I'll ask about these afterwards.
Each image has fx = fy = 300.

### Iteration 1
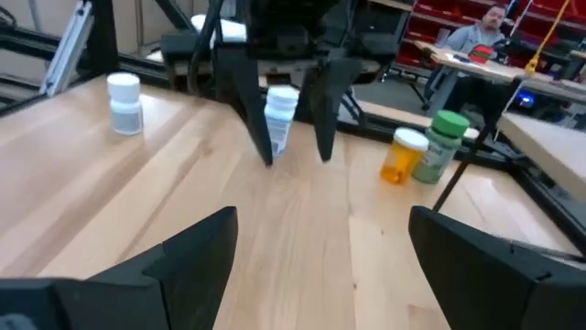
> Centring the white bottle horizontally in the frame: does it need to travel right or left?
right

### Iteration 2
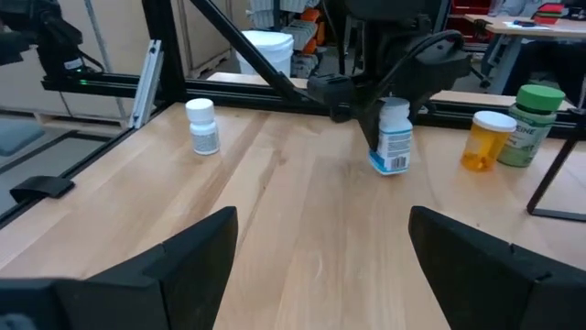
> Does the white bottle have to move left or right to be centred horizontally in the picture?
right
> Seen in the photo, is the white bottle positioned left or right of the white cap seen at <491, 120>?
left
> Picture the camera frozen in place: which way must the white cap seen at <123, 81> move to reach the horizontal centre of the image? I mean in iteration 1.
right
